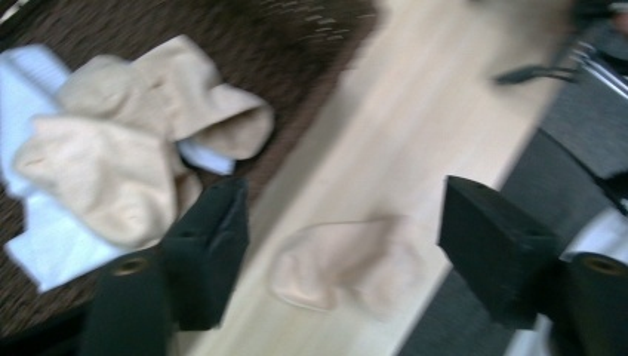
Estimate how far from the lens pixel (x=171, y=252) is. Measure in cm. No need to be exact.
7

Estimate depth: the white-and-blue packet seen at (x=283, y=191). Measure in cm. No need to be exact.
white-and-blue packet not found

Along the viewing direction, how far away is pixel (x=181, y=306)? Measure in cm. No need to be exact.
7

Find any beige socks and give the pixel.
(x=119, y=149)

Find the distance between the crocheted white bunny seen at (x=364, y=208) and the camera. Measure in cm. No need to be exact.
no crocheted white bunny in view

